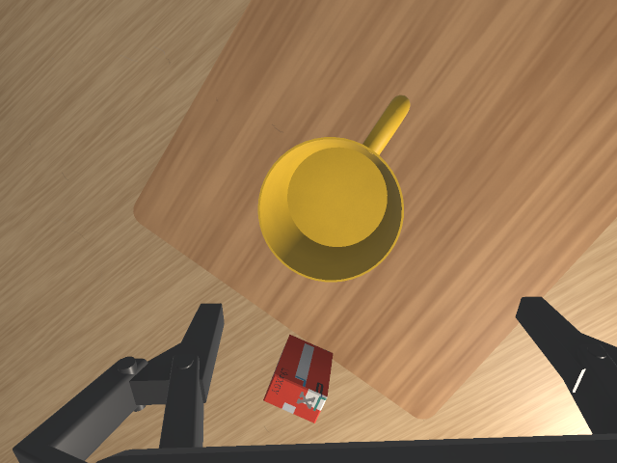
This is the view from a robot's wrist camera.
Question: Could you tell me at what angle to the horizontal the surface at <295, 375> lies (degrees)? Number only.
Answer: 90

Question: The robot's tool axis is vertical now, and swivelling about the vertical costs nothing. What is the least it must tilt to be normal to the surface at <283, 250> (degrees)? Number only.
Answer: 90

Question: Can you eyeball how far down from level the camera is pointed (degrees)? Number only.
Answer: 77

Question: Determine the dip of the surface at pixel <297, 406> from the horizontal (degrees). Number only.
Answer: 0

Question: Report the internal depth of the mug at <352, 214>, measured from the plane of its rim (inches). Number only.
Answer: 2.5

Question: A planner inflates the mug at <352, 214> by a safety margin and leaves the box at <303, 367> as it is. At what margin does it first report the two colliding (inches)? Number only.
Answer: 2.6

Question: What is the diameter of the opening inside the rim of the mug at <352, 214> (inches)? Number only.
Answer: 2.7

